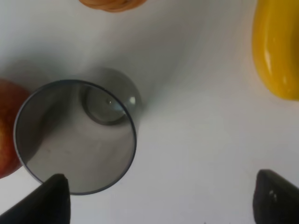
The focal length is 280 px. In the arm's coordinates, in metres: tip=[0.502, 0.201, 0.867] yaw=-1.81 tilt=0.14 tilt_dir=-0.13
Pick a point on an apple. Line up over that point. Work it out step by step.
Apple: pixel (7, 131)
Spot straight below the gripper: (157, 109)
Error right in the picture ≈ -0.100 m
Error up in the picture ≈ 0.001 m
Picture right, in the arm's axes = (cos(yaw), sin(yaw)) = (cos(-1.81), sin(-1.81)) = (-0.237, -0.972)
Picture up, in the arm's axes = (-sin(yaw), cos(yaw)) = (0.972, -0.237)
Move = error right × picture right + error up × picture up = -0.100 × (-0.237, -0.972) + 0.001 × (0.972, -0.237) = (0.025, 0.097) m
Goal = tip + move = (0.502, 0.201) + (0.025, 0.097) = (0.527, 0.298) m
Length of the move = √(0.025² + 0.097²) = 0.100 m
Lined up already (within 0.02 m)? 0.100 ≥ 0.02, so no
